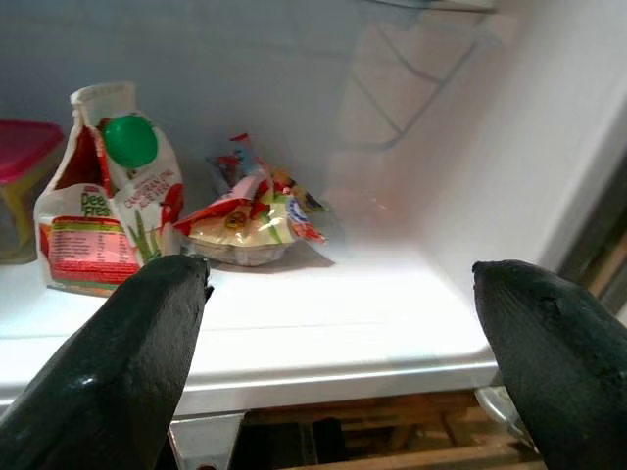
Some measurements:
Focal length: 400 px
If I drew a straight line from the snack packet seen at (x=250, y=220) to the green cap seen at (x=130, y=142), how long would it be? Between the snack packet seen at (x=250, y=220) and the green cap seen at (x=130, y=142), the distance is 3.4 inches.
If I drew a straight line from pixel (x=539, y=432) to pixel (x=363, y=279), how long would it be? Between pixel (x=539, y=432) and pixel (x=363, y=279), the distance is 8.3 inches.
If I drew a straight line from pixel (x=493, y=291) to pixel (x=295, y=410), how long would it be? Between pixel (x=493, y=291) and pixel (x=295, y=410), the distance is 6.8 inches.
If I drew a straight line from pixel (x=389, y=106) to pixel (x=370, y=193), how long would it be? Between pixel (x=389, y=106) and pixel (x=370, y=193), the distance is 3.2 inches.
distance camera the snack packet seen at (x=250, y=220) The snack packet seen at (x=250, y=220) sits 10.4 inches from the camera.
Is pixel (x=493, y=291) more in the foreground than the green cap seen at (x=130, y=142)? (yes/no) Yes
